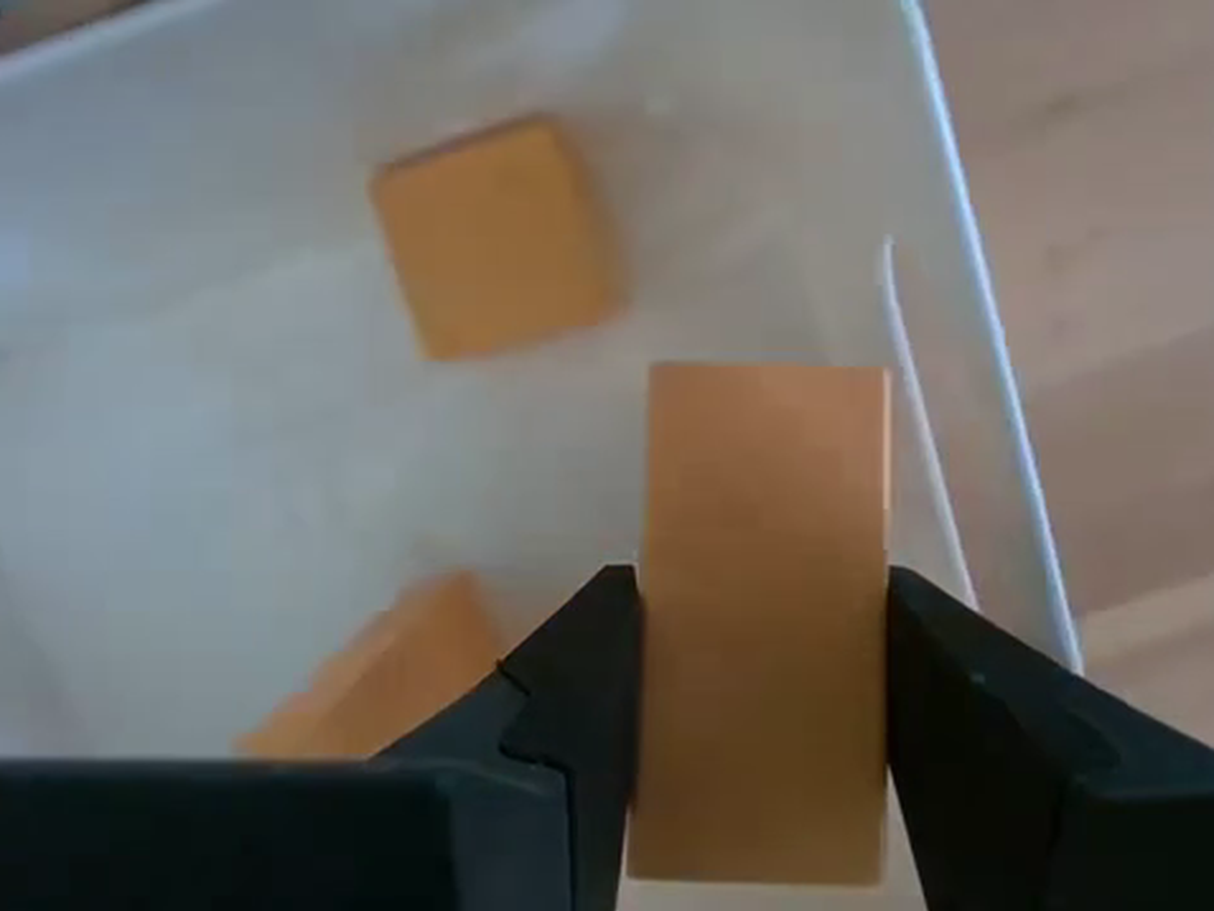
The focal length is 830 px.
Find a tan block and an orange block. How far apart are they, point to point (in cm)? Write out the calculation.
Tan block: pixel (767, 461), depth: about 10.1 cm
Orange block: pixel (484, 204), depth: about 12.4 cm
Difference in the image plane: about 5.6 cm
Depth difference = 12.4 - 10.1 = 2.3 cm
Straight-line distance = sqrt(difference in the image plane^2 + depth difference^2) = sqrt(5.6^2 + 2.3^2) = 6.1 cm
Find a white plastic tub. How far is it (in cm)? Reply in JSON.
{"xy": [179, 456], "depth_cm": 16.0}
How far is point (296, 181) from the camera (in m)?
0.153
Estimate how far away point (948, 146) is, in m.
0.151
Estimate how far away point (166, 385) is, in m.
0.158
